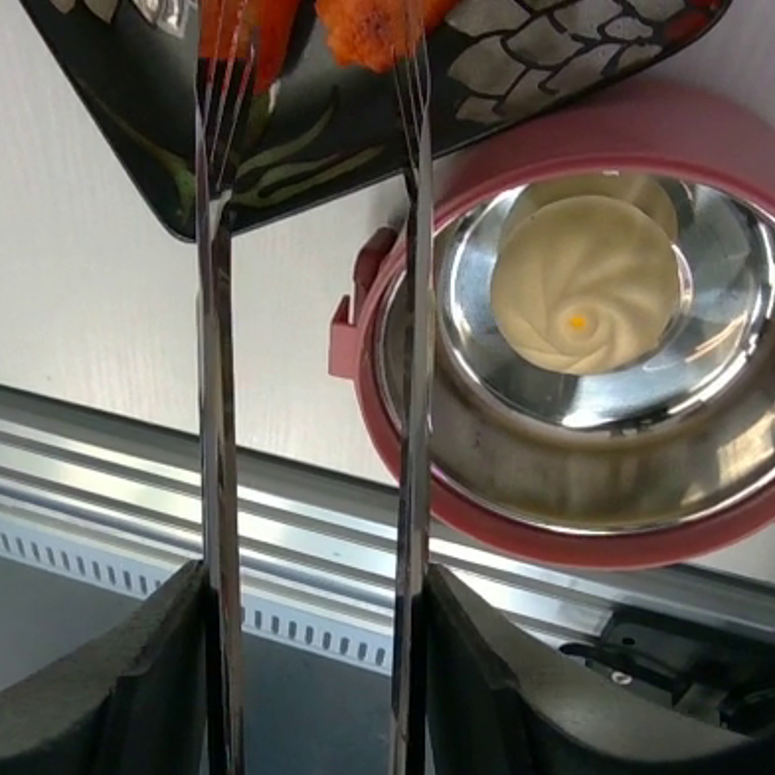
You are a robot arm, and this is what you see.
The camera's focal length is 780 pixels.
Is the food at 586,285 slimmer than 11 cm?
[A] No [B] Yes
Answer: B
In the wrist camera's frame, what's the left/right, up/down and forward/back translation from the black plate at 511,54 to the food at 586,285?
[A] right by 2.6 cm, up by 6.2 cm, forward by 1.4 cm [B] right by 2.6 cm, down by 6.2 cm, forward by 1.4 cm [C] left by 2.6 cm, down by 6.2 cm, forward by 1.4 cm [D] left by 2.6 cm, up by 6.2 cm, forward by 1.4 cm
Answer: B
